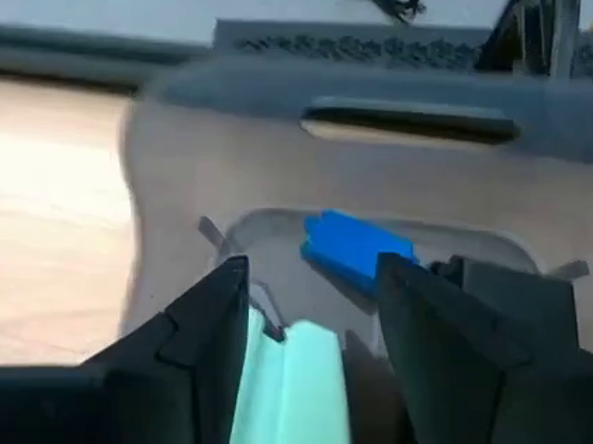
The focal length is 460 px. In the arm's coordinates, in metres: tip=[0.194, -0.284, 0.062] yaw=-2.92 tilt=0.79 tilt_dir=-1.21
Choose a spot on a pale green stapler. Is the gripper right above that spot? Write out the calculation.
Pale green stapler: pixel (294, 374)
Going straight down, the gripper lands at: (322, 316)
Error right in the picture ≈ -0.008 m
Error up in the picture ≈ -0.022 m
Picture right, in the arm's axes = (cos(yaw), sin(yaw)) = (cos(-2.92), sin(-2.92)) = (-0.976, -0.220)
Picture up, in the arm's axes = (-sin(yaw), cos(yaw)) = (0.220, -0.976)
Move = error right * picture right + error up * picture up = -0.008 * (-0.976, -0.220) + (-0.022) * (0.220, -0.976) = (0.003, 0.023) m
Goal = tip + move = (0.194, -0.284) + (0.003, 0.023) = (0.197, -0.261) m
Length of the move = sqrt(0.003^2 + 0.023^2) = 0.023 m
Lined up (within 0.02 m)? 0.023 >= 0.02, so no
